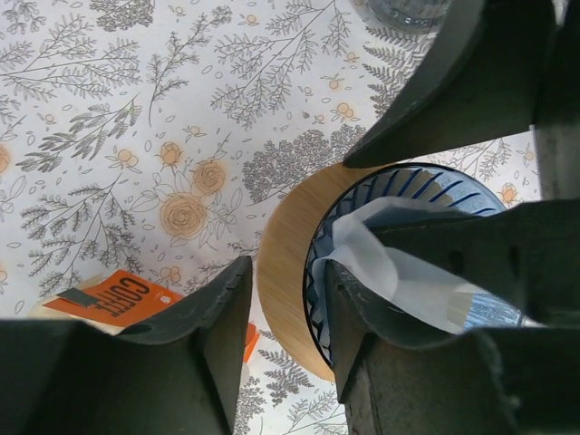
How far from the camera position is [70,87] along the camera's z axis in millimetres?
298

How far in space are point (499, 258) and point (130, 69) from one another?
1.075ft

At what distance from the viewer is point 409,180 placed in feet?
0.492

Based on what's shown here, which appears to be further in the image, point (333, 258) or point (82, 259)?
point (82, 259)

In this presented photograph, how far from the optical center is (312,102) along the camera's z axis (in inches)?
13.06

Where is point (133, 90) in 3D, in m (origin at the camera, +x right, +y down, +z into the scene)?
(-0.138, -0.114, 0.307)

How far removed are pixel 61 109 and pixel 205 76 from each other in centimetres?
12.5

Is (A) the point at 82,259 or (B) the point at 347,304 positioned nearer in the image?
(B) the point at 347,304

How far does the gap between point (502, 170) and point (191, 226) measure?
0.315 meters

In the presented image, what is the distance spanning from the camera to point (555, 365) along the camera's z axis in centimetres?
3.1

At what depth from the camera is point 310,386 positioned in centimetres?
32.5

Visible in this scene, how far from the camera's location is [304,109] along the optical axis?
33.1cm

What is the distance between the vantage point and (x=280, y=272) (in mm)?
175

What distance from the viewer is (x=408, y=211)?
13.9 cm

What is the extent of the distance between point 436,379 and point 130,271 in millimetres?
302

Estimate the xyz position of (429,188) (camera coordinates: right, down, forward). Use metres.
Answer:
(0.059, -0.014, 0.151)

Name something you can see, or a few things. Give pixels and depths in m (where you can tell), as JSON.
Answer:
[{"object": "wooden ring", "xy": [280, 263]}, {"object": "white paper coffee filter", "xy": [399, 272], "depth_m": 0.140}, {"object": "coffee bag", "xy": [110, 294], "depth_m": 0.241}]
